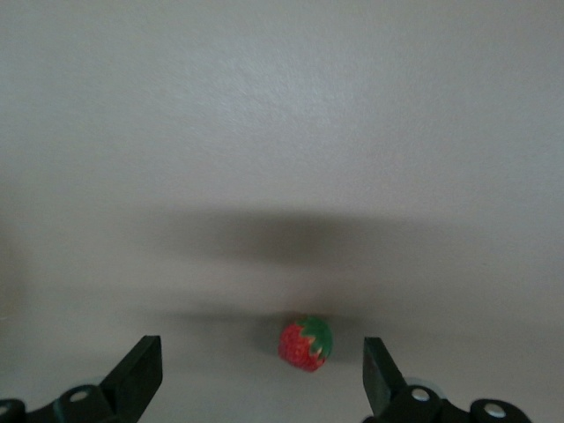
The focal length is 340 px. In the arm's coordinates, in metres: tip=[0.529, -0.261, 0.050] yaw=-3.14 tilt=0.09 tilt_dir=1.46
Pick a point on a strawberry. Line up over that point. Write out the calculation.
Strawberry: at (306, 341)
Going straight down, the gripper lands at: (269, 295)
Gap right in the picture: about 0.022 m
Gap up in the picture: about -0.019 m
Picture right, in the arm's axes = (cos(yaw), sin(yaw)) = (cos(-3.14), sin(-3.14)) = (-1.000, -0.002)
Picture up, in the arm's axes = (-sin(yaw), cos(yaw)) = (0.002, -1.000)
Move = gap right * picture right + gap up * picture up = 0.022 * (-1.000, -0.002) + (-0.019) * (0.002, -1.000) = (-0.022, 0.019) m
Target = tip + move = (0.529, -0.261) + (-0.022, 0.019) = (0.507, -0.242) m
Length of the move = sqrt((-0.022)^2 + 0.019^2) = 0.029 m
Lined up before the move (within 0.02 m)? 0.029 >= 0.02, so no
